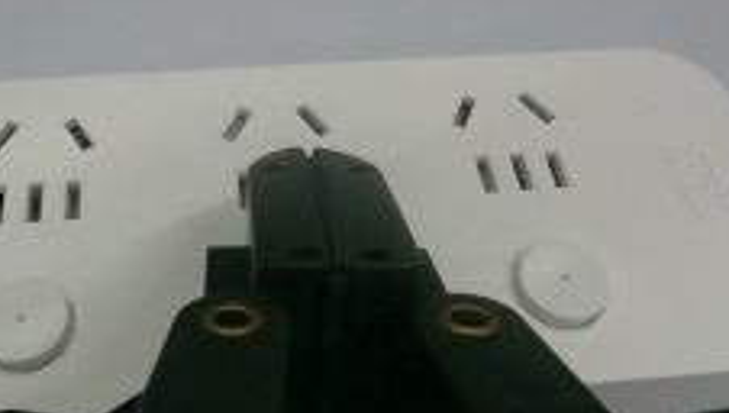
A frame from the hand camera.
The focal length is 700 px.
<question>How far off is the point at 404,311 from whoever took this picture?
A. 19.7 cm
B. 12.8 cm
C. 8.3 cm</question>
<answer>C</answer>
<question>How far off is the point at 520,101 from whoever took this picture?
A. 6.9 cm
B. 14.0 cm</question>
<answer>B</answer>
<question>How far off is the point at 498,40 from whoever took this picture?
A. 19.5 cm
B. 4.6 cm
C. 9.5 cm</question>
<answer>A</answer>
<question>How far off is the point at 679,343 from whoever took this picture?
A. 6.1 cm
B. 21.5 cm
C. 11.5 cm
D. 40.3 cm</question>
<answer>C</answer>
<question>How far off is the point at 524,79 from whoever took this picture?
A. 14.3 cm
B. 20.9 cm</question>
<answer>A</answer>
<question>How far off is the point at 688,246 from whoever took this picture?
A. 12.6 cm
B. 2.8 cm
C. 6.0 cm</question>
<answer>A</answer>
